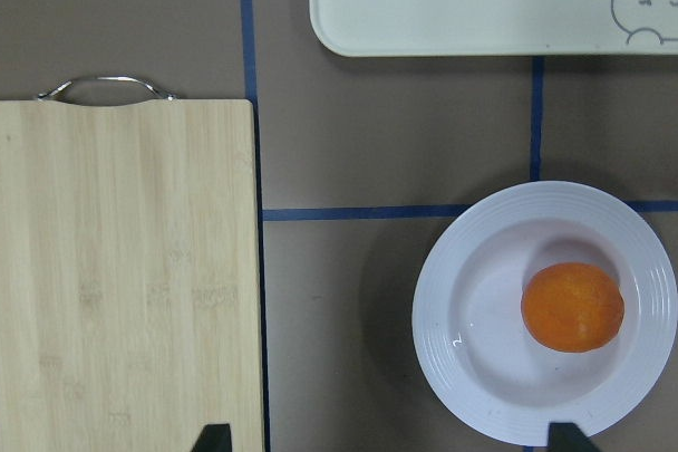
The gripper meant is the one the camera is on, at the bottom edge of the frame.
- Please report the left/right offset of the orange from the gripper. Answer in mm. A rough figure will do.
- Right 160 millimeters
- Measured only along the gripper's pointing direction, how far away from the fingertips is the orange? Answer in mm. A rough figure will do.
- Roughly 230 millimeters
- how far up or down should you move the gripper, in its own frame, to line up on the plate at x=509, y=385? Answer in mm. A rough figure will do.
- Down 91 millimeters
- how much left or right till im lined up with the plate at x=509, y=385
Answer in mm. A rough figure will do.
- Right 132 millimeters
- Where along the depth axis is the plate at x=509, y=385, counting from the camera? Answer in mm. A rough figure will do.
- Roughly 453 millimeters
